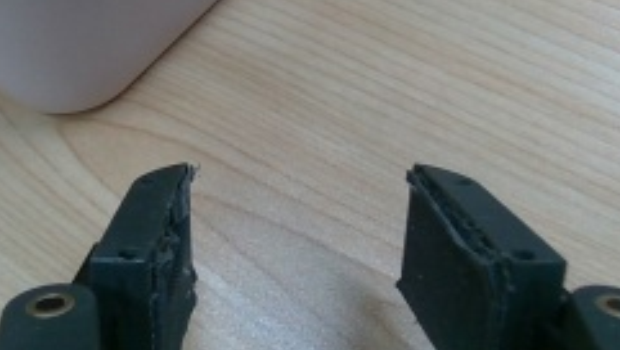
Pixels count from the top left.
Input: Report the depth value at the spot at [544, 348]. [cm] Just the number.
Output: 7.3
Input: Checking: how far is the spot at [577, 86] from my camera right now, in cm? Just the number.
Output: 16.3
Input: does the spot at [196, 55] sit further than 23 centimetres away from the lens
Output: No
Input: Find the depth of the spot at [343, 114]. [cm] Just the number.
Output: 15.0
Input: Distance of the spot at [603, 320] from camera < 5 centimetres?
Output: No
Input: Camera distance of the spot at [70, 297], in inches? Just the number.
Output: 2.5
